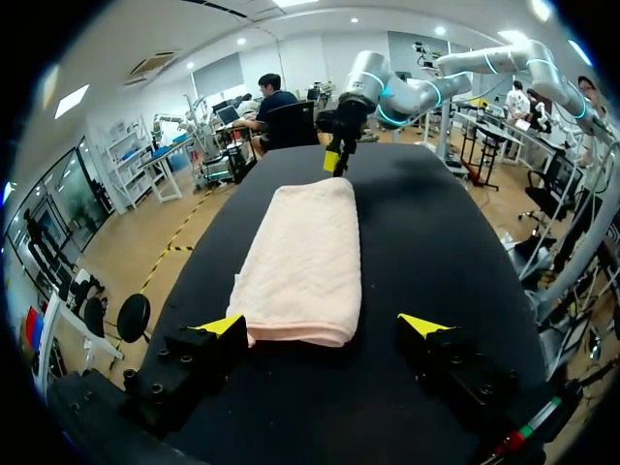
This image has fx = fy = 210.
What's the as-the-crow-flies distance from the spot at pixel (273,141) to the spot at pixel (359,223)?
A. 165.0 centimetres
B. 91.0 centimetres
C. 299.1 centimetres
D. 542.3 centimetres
A.

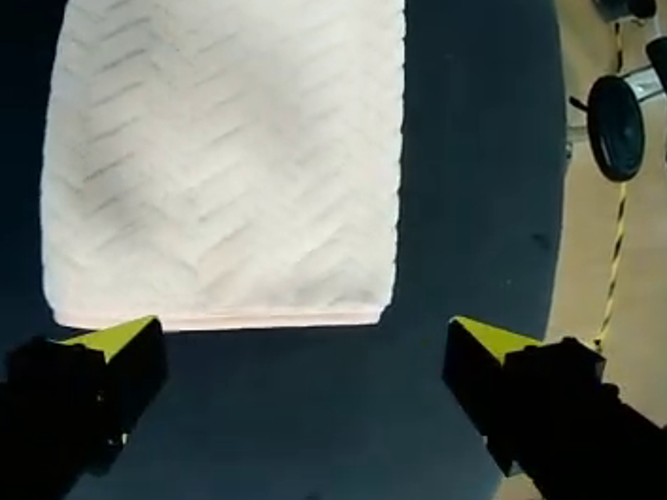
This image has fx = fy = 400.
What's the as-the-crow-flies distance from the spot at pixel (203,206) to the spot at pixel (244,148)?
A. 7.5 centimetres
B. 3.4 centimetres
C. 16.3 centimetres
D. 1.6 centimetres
B.

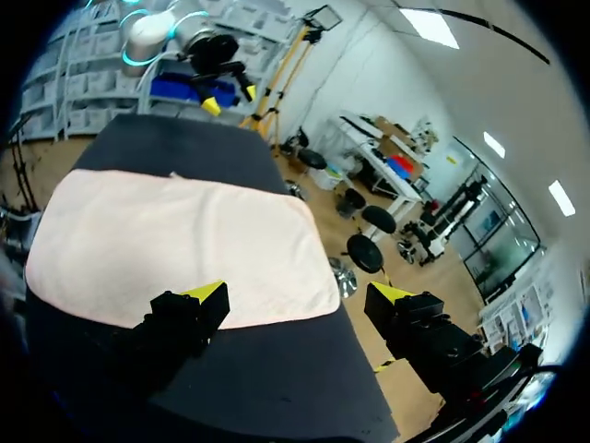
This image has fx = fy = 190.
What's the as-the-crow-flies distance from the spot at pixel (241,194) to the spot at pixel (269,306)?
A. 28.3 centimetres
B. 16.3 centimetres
A.

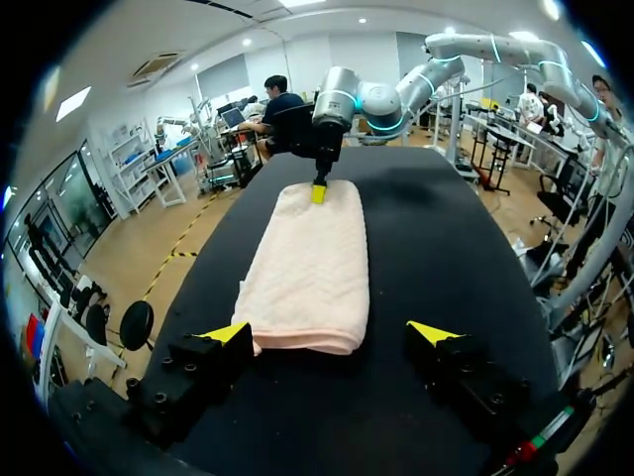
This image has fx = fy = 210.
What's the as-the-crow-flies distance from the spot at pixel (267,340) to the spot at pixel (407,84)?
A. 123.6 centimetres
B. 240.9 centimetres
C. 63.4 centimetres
C.

